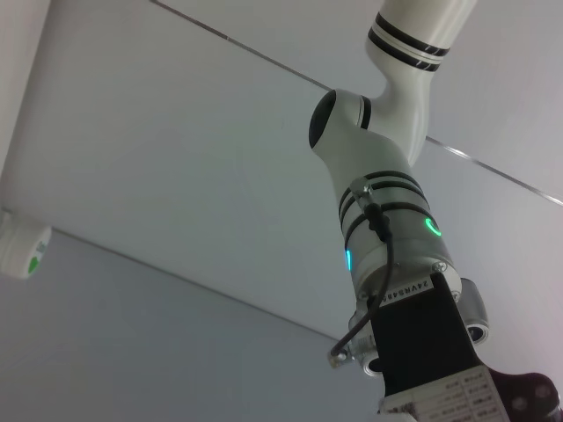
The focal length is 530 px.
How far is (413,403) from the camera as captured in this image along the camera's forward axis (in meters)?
0.246

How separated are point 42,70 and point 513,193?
65.7 centimetres

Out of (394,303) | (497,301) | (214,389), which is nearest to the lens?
(394,303)

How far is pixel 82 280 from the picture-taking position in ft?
2.304

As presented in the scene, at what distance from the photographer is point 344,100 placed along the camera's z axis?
1.351 ft

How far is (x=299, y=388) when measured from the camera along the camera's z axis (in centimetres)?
71.1

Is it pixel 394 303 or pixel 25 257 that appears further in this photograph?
pixel 25 257

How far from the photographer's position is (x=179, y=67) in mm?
703

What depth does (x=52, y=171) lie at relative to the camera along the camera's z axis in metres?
0.759

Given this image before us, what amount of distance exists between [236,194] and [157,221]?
0.410 feet

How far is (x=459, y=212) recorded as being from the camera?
765mm

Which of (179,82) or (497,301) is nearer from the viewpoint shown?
(179,82)

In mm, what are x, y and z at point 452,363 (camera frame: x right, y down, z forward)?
(77, 70, 249)

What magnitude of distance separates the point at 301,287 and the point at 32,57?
0.492 m

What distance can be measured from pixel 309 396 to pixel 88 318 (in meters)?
0.298

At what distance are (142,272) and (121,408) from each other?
25.6 cm

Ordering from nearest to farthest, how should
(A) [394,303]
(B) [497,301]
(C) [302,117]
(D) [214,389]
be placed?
(A) [394,303] < (D) [214,389] < (C) [302,117] < (B) [497,301]

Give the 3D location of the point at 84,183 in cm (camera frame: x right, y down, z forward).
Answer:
(-28.9, -4.1, 76.7)

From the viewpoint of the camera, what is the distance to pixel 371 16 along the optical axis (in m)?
0.673

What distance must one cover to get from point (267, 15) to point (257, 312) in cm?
43.0

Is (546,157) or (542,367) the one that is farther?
(542,367)

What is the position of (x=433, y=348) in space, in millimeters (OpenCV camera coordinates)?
(70, 66, 258)

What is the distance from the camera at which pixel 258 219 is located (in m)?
0.789
